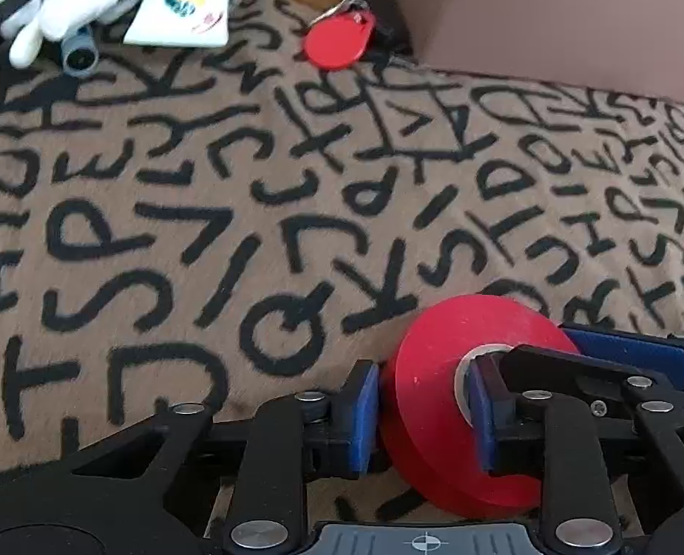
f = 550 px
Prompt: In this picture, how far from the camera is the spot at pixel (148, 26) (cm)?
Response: 21.9 cm

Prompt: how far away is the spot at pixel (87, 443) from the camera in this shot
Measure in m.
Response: 0.144 m

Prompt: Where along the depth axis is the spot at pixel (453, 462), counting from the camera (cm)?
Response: 13.7 cm

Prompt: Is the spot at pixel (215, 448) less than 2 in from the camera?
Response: no

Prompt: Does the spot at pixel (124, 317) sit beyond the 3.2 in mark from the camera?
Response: yes

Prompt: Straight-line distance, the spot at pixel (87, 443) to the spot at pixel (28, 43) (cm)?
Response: 16.9 cm

